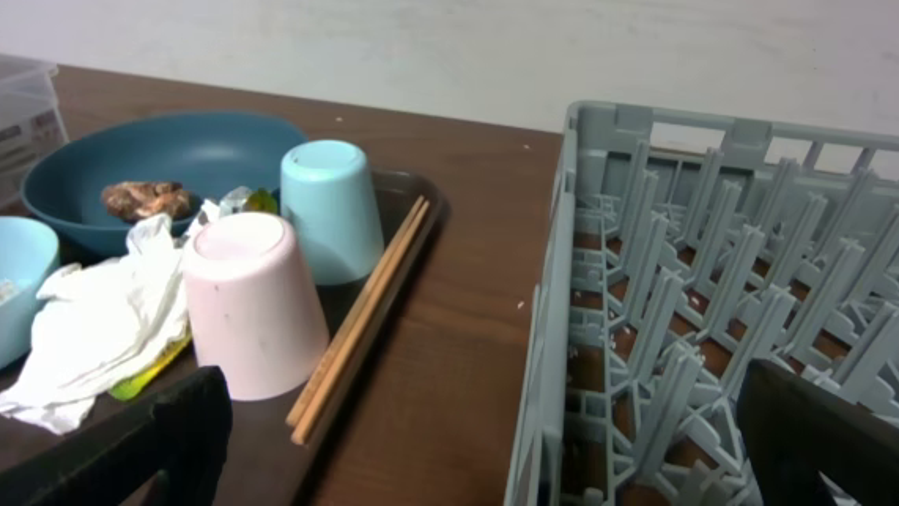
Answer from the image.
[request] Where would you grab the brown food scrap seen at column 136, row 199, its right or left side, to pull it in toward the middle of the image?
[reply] Right
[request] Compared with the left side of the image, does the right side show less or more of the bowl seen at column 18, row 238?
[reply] Less
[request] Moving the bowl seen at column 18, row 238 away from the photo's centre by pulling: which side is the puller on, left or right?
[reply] Left
